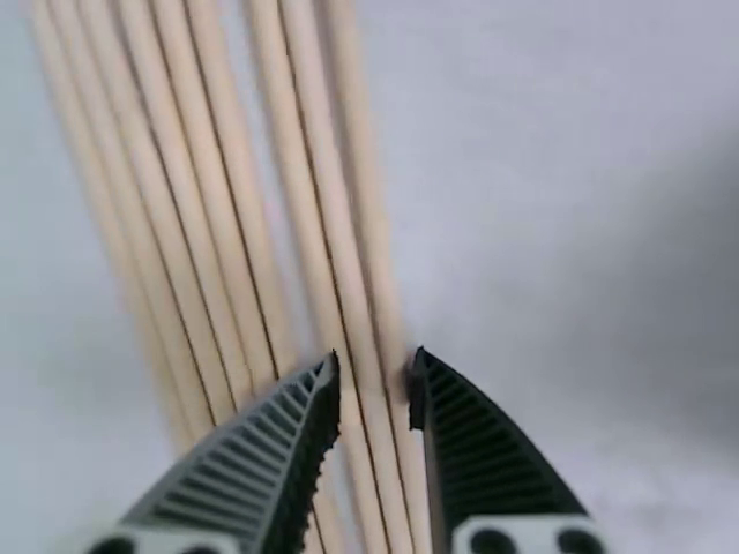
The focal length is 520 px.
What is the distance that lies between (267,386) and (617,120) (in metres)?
0.106

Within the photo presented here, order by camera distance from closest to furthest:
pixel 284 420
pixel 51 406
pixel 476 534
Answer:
pixel 476 534 < pixel 284 420 < pixel 51 406

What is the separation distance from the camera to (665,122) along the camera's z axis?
11.1 cm

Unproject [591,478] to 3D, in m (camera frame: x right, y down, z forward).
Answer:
(0.065, 0.058, 0.148)

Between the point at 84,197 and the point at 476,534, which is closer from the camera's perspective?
the point at 476,534

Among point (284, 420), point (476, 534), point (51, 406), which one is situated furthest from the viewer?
point (51, 406)

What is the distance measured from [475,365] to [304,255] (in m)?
0.052

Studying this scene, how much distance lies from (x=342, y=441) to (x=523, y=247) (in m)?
0.074

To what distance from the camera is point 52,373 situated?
0.143 metres

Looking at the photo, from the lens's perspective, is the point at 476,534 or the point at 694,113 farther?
the point at 694,113

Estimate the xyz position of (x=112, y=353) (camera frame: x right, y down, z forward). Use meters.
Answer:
(-0.066, 0.021, 0.140)

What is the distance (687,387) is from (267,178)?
0.116 meters

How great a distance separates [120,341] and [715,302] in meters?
0.147

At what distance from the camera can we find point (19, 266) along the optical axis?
0.129 m

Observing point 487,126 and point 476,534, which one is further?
point 487,126

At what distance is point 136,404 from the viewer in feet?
0.481

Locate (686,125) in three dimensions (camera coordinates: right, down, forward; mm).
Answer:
(69, -31, 111)

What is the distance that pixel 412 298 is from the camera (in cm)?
13.0

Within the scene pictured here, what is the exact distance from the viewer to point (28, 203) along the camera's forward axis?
0.403 ft

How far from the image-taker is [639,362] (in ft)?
0.431

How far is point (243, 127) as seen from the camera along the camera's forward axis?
0.376 feet

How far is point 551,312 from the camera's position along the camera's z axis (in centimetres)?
12.9

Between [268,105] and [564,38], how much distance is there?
62 mm
